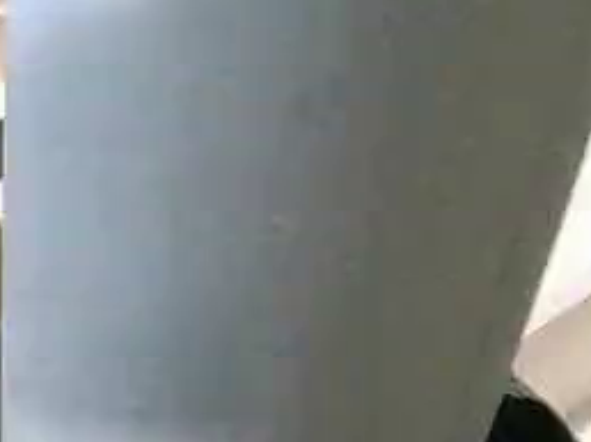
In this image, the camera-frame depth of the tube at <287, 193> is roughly 50 mm.
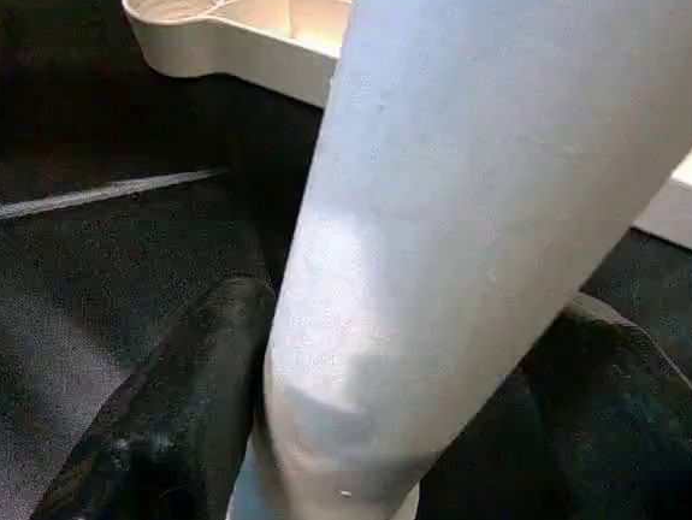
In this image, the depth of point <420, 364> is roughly 63 mm.
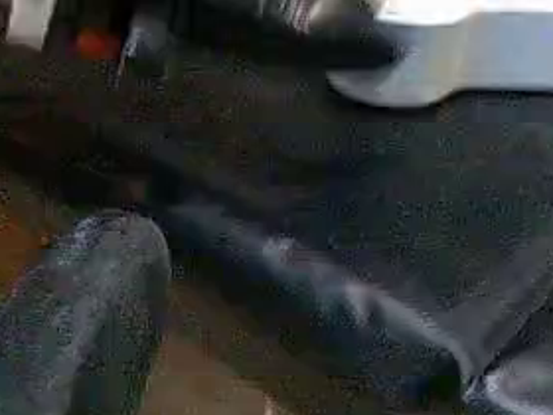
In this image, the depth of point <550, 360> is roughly 182 mm.
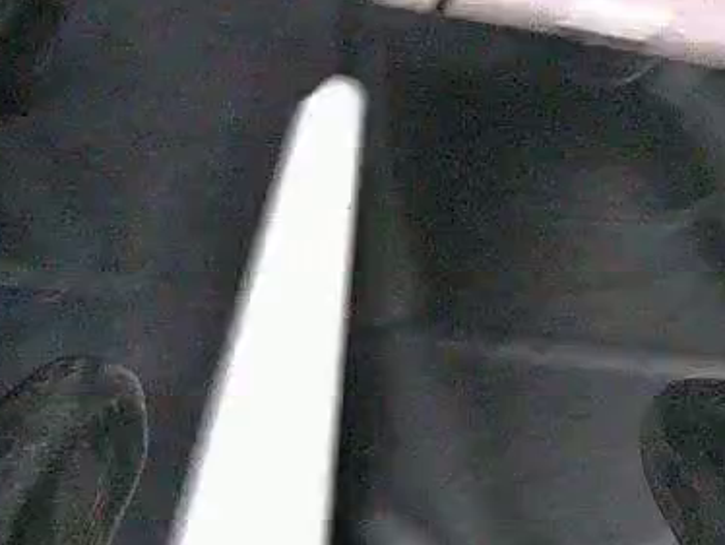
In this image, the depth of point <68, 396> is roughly 82 mm.
